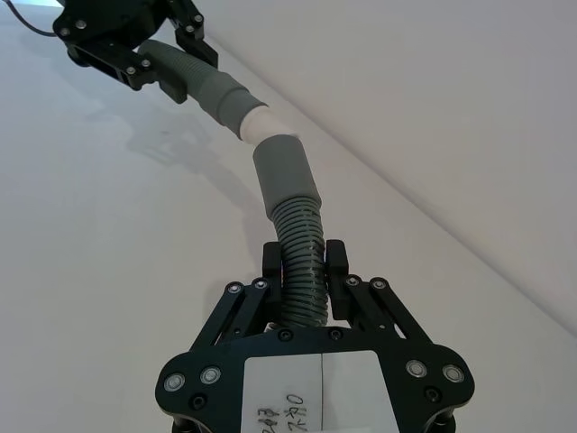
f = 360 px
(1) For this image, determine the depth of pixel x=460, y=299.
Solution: About 0.328 m.
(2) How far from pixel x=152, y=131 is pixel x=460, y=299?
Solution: About 0.358 m.
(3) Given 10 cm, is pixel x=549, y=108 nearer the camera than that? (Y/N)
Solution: N.
